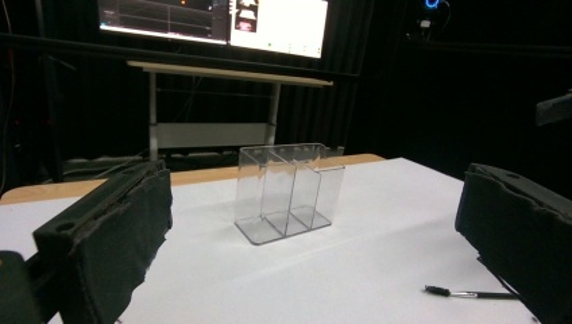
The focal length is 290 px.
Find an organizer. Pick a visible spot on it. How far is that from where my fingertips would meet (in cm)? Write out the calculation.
Where the fingertips would meet: pixel (311, 181), depth ≈ 11.4 cm
Organizer: pixel (290, 189), depth ≈ 34.0 cm
Forward = object depth - fingertip depth = 34.0 - 11.4 = 22.6 cm
Right of the fingertips ≈ -0.4 cm
Down from the fingertips ≈ 2.4 cm
Total distance = √(forward² + right² + down²) = √(22.6² + (-0.4)² + 2.4²) = 22.7 cm
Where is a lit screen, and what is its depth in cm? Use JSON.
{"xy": [217, 22], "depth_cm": 156.7}
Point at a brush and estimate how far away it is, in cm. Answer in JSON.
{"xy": [470, 294], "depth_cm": 30.9}
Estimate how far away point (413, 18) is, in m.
1.443
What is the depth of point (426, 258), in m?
0.362
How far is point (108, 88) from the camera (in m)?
1.877
